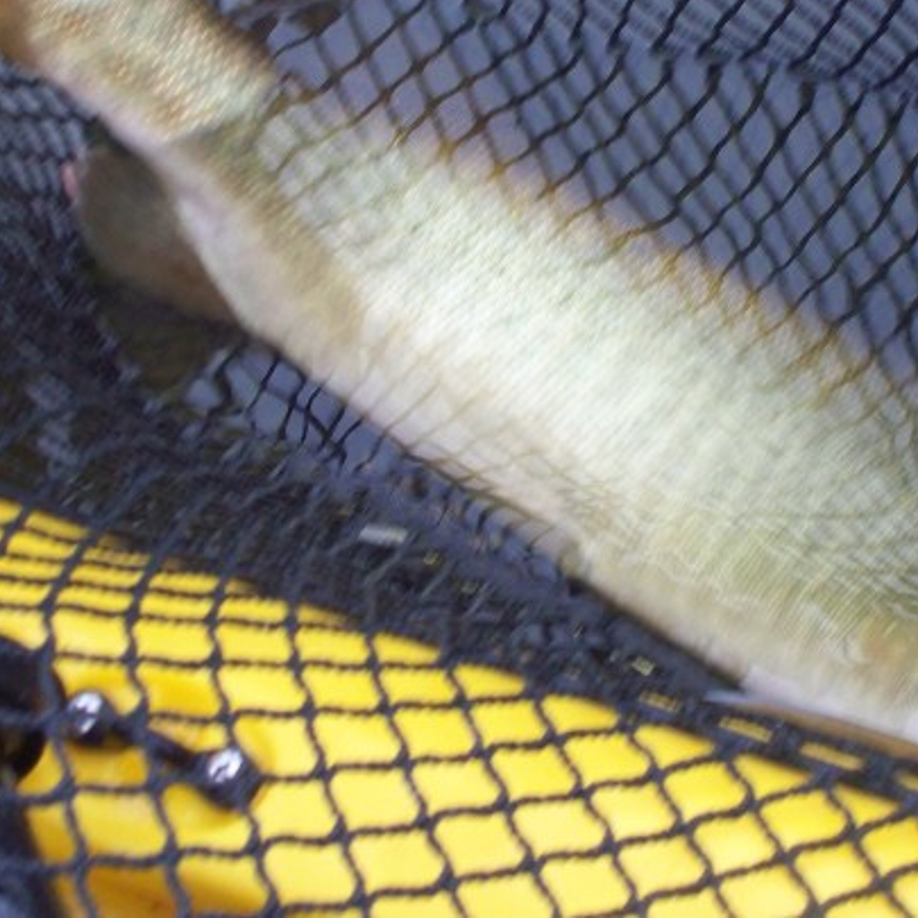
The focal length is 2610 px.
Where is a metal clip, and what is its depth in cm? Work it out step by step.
Position in the image: (164, 751)
Opposite edges: (66, 706), (257, 792)
Size in pixels = √((257 − 66)² + (792 − 706)²) = 209 px
Real size ≈ 7.0 cm
Depth = focal length × real size / size in pixels = 2610 × 7.0 / 209 = 87.4 cm
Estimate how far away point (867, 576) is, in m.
1.102
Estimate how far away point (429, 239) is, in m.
1.132
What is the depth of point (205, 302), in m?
1.171
